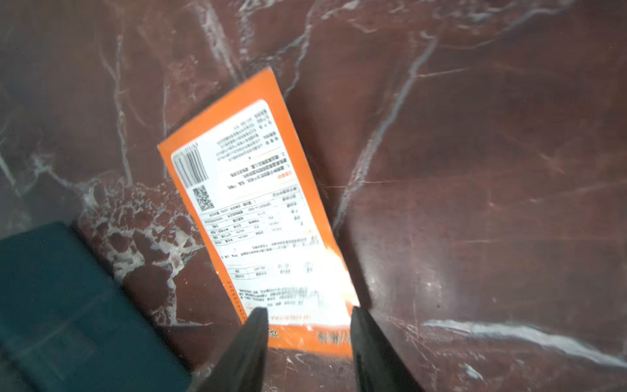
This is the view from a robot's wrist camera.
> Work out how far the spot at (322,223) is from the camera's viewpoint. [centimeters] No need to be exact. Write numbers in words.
Fourteen centimetres.
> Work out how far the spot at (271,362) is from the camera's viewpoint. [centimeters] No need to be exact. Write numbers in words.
Twenty centimetres.
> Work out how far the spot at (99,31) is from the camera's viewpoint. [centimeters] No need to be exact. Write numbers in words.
Sixteen centimetres.
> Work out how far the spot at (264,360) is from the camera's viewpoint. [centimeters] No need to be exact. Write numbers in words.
Nine centimetres.
